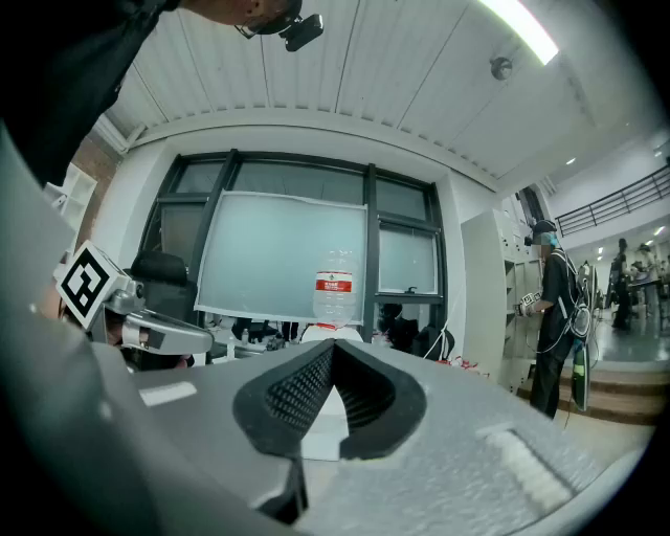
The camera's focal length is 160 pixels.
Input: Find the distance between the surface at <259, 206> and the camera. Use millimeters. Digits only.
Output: 1447
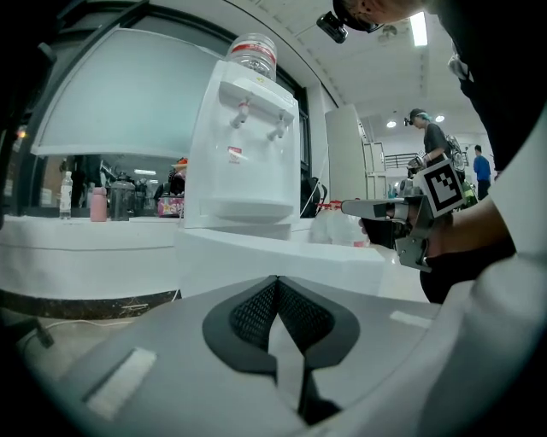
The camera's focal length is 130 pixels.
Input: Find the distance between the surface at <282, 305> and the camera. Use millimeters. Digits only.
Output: 95
